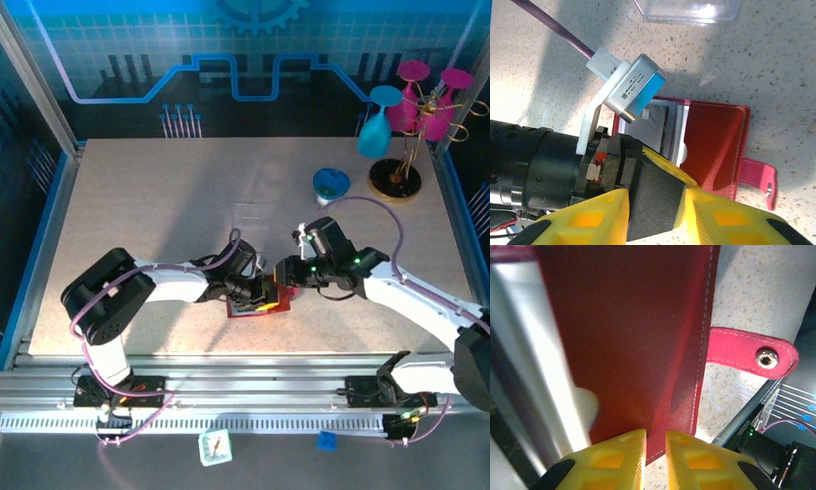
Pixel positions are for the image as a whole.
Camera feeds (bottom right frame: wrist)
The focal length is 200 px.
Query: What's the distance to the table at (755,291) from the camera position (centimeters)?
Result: Approximately 17.6 cm
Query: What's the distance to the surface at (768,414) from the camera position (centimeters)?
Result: Approximately 59.1 cm
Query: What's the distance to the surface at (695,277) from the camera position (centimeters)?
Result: Approximately 7.6 cm
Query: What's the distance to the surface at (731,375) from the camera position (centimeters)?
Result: Approximately 20.7 cm
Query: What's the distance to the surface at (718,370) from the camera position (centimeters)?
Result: Approximately 17.6 cm
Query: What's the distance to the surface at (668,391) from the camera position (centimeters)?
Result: Approximately 9.2 cm
